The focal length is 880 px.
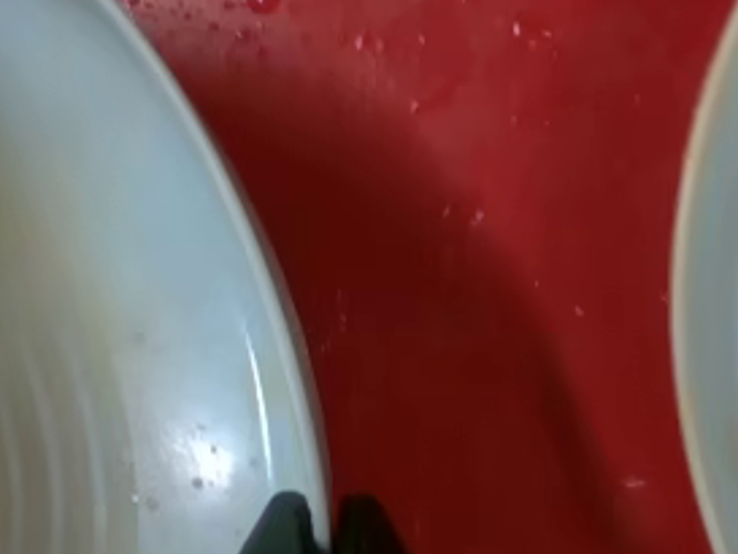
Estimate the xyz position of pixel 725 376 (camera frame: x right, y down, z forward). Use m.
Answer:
(0.051, 0.014, 0.129)

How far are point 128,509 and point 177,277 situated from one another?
3.8 centimetres

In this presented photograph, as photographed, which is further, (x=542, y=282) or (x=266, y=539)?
(x=542, y=282)

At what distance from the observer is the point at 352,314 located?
139 millimetres

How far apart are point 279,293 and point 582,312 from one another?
0.04m

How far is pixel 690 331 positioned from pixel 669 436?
1.6cm

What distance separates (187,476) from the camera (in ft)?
0.45

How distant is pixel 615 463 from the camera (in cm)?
13.3

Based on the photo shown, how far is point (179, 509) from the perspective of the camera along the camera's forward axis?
0.14m

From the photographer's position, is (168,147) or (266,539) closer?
(266,539)

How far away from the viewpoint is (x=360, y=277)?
139 mm

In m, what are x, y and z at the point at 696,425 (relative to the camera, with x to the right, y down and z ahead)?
(0.046, 0.021, 0.127)

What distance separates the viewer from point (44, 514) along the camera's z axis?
0.467ft

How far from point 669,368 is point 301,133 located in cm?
6.6

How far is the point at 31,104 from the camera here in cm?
13.5

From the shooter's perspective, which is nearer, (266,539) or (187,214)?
(266,539)

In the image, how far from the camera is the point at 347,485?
14.0 cm

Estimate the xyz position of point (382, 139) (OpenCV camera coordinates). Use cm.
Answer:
(0.2, -2.2, 13.9)

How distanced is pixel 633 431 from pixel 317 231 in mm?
56

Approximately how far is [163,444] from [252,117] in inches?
2.12

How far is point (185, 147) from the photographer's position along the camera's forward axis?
131 mm
